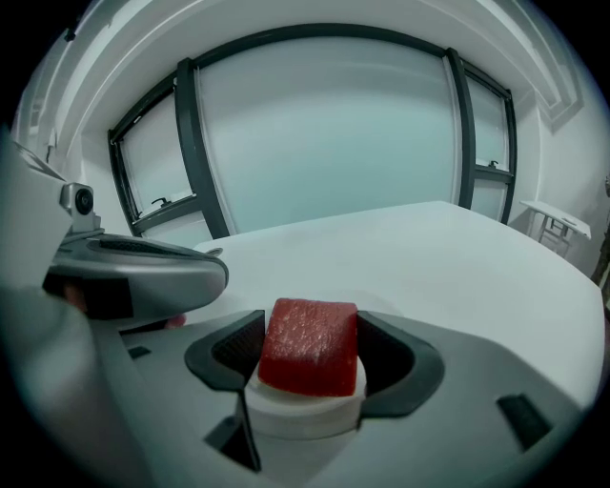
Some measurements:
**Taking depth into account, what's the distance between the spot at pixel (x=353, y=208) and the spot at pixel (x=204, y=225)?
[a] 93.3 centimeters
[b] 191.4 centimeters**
[a]

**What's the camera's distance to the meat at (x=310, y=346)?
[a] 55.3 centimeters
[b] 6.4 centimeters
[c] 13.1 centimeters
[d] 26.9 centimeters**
[b]

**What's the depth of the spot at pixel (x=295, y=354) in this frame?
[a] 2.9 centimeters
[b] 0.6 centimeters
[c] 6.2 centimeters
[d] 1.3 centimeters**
[c]

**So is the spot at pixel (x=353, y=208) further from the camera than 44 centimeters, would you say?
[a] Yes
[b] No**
[a]

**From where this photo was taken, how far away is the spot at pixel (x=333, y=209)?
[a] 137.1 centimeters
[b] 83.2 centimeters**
[b]

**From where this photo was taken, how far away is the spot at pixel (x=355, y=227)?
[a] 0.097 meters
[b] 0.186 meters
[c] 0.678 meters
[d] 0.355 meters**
[d]

